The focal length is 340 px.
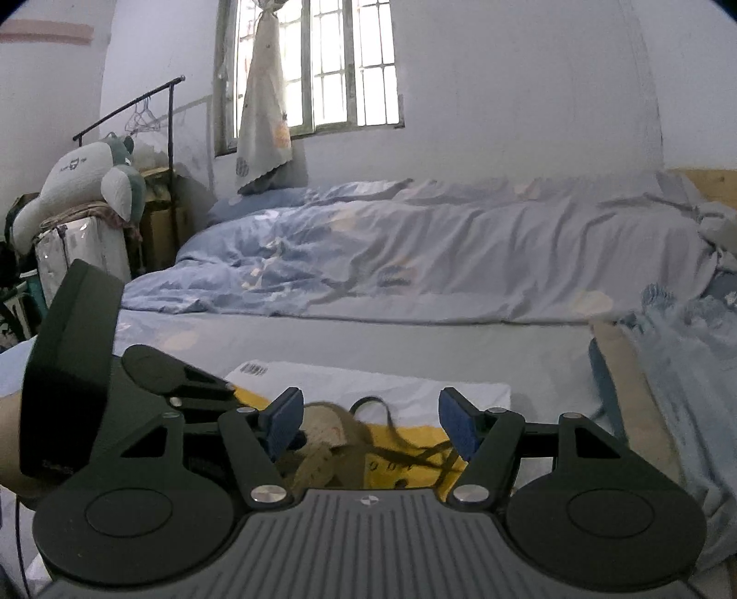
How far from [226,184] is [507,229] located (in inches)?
51.92

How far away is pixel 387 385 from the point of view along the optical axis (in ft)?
1.293

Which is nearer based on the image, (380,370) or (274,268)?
(380,370)

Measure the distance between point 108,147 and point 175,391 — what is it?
1.558 metres

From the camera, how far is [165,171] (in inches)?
53.22

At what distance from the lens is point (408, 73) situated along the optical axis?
1.164 meters

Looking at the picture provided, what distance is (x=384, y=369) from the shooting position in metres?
0.481

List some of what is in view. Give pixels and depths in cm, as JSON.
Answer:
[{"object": "bed", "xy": [368, 341], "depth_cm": 56.7}]

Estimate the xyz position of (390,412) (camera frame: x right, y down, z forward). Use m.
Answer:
(0.023, 0.106, 0.356)

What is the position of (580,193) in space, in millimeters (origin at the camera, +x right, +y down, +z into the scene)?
(651, -365, 871)

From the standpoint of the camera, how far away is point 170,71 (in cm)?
136.2

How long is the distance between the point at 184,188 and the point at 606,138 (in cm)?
199.8

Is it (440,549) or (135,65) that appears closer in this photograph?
(440,549)

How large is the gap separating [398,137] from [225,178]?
0.855 meters

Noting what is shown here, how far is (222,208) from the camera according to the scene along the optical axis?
4.651 feet

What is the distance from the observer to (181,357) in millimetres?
524

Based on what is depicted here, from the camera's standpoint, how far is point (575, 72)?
3.143 ft

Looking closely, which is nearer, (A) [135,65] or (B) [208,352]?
(B) [208,352]
